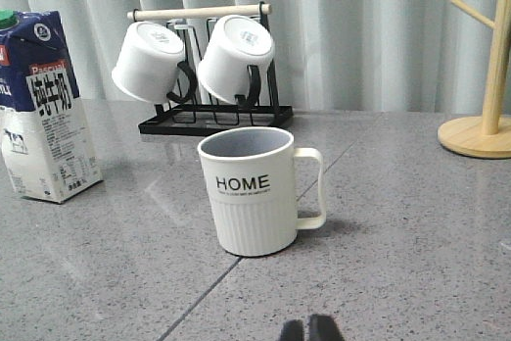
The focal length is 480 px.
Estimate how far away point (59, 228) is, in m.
0.516
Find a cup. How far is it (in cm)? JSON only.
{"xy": [248, 166], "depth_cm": 38.6}
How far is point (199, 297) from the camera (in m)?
0.391
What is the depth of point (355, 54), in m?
0.797
